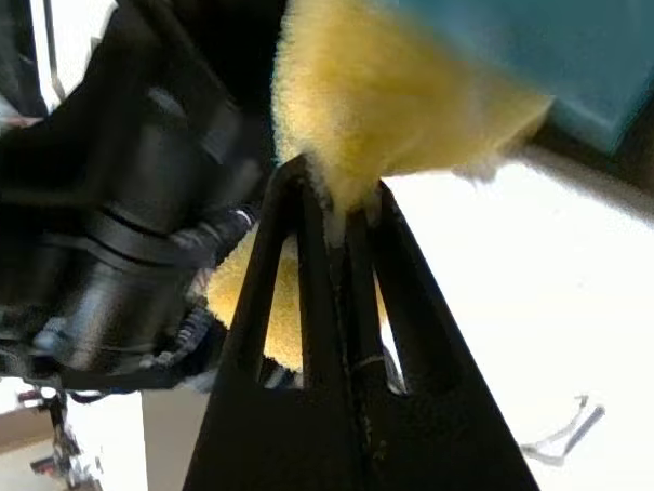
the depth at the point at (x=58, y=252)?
21.1 centimetres
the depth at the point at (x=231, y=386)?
8.4 centimetres
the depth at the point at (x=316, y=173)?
11.1 centimetres
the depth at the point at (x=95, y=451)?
184.1 centimetres
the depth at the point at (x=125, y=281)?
22.0 centimetres
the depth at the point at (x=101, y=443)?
177.9 centimetres
